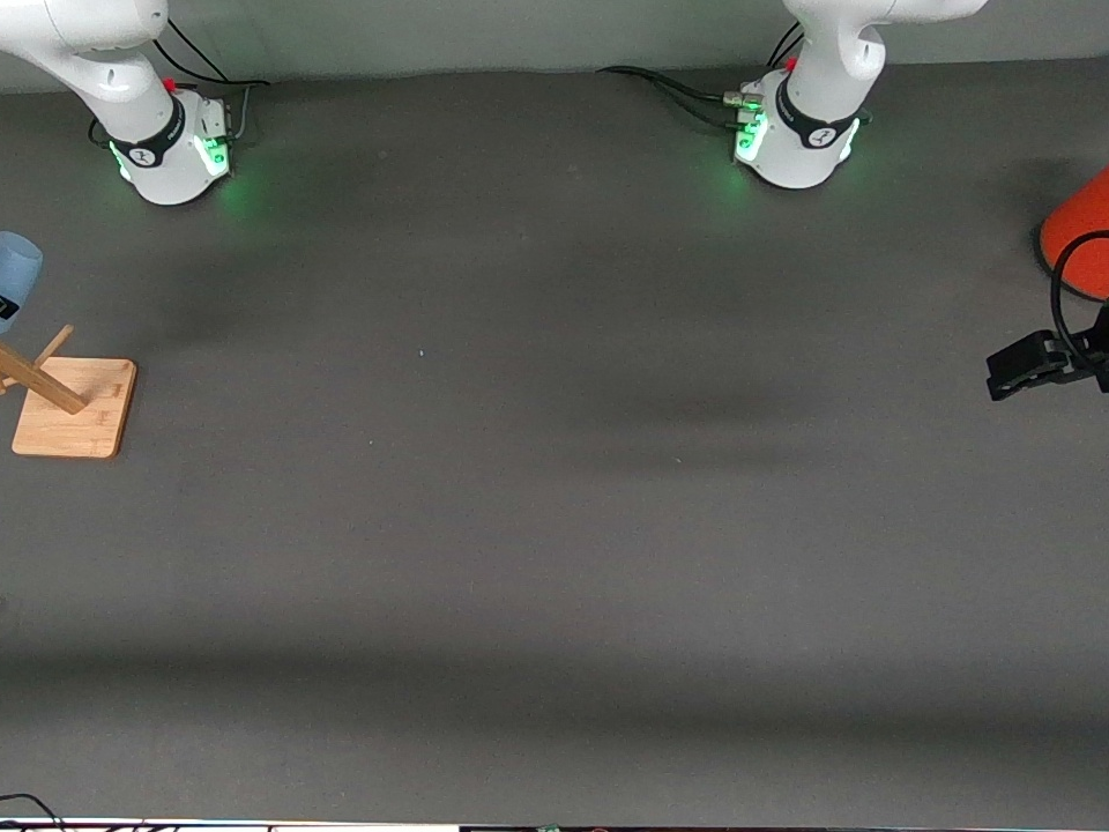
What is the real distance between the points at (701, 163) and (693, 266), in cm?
20.0
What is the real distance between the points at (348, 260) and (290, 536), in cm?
45.3
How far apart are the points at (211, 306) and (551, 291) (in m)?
0.540
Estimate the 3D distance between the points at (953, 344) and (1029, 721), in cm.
51.7
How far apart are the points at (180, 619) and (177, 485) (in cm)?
19.0
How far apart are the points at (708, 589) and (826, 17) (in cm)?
74.6
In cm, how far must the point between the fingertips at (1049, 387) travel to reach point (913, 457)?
44.0
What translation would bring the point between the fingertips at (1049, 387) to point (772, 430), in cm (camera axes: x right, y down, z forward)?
-6.1, 4.5, 43.4
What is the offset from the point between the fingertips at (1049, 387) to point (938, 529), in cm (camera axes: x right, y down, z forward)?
14.2, 17.9, 37.7
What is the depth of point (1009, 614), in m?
0.983
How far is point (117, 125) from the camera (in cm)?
110.2
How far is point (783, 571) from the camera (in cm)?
101.3
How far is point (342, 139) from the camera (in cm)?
129.3
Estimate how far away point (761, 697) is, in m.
0.962
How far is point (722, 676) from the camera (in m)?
0.974
